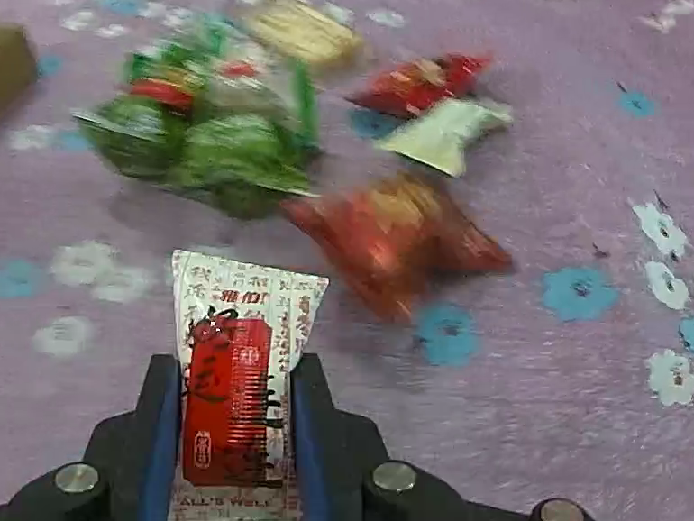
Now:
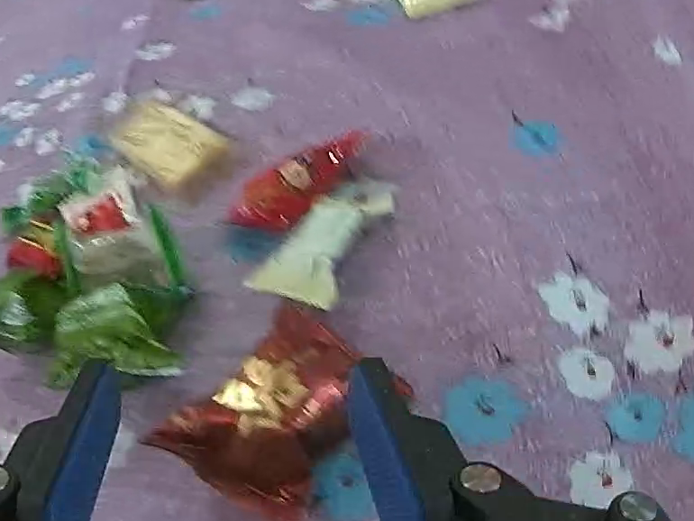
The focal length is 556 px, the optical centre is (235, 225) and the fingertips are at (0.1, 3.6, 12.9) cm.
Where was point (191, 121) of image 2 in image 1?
[329, 20]
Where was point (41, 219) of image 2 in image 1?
[173, 65]
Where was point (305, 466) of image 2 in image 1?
[417, 291]
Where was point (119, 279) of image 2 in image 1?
[258, 114]
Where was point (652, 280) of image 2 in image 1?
out of view
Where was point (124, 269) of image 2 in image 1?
[264, 109]
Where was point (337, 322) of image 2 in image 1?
[455, 194]
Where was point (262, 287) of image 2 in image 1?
[392, 149]
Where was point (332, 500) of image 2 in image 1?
[431, 344]
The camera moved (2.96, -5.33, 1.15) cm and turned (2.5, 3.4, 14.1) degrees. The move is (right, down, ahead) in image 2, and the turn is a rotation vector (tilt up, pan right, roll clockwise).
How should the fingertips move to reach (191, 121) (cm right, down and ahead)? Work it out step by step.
Match in image 1: (329, 20)
Lens distortion: too large to triangulate
Estimated depth ≈ 28.0 cm
Right of the camera ≈ -2.2 cm
Down from the camera ≈ -5.4 cm
From the fingertips = (right, down, depth) - fingertips = (-2.2, -5.4, 28.0) - (0.1, 3.6, 12.9) = (-2.3, -9.0, 15.1) cm
Between the fingers? no
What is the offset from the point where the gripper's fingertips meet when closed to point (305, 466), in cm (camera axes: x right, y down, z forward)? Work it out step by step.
Match in image 1: (417, 291)
Lens distortion: too large to triangulate
Estimated depth ≈ 15.2 cm
Right of the camera ≈ 2.1 cm
Down from the camera ≈ 7.1 cm
From the fingertips = (right, down, depth) - fingertips = (2.1, 7.1, 15.2) - (0.1, 3.6, 12.9) = (2.0, 3.5, 2.3) cm
Between the fingers? no
